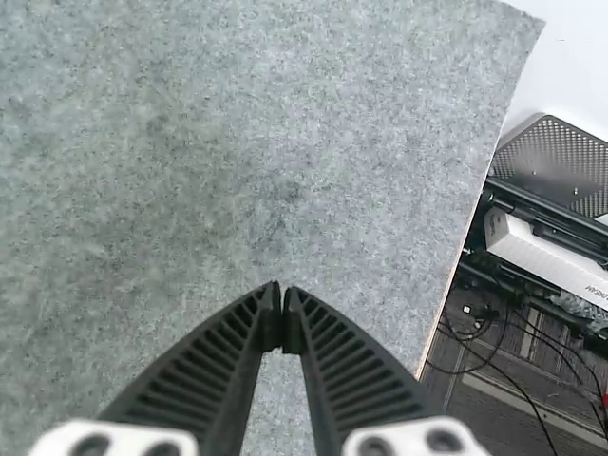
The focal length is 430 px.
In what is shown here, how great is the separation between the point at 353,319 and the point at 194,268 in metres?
0.085

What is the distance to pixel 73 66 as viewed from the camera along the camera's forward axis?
0.222m

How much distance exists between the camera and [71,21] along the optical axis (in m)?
0.227

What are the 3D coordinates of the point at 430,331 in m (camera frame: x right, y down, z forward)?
(0.070, 0.058, 0.231)

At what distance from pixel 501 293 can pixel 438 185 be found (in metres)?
0.920

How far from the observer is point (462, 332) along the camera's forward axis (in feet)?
3.463

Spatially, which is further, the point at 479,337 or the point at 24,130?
the point at 479,337

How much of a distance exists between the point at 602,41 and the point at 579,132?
0.185m

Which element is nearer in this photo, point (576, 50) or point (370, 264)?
point (370, 264)

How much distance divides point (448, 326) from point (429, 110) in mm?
899

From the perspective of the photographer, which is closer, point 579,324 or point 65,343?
point 65,343

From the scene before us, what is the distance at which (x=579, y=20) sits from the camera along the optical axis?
0.534 meters

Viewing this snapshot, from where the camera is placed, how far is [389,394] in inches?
3.43

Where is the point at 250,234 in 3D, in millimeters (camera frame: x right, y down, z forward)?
(-25, 6, 221)

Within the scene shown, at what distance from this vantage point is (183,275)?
0.210 meters

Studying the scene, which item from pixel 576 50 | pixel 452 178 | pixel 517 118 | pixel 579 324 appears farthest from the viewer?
pixel 579 324

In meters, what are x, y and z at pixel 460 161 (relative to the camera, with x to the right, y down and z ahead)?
(0.096, -0.037, 0.258)

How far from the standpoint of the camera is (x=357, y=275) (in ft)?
0.748

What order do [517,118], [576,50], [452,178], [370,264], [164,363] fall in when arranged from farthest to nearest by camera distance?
1. [517,118]
2. [576,50]
3. [452,178]
4. [370,264]
5. [164,363]

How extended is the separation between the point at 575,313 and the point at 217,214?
108.7cm

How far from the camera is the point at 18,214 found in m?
0.201

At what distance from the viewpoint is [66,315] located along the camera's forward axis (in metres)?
0.195

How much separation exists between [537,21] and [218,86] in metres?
0.225
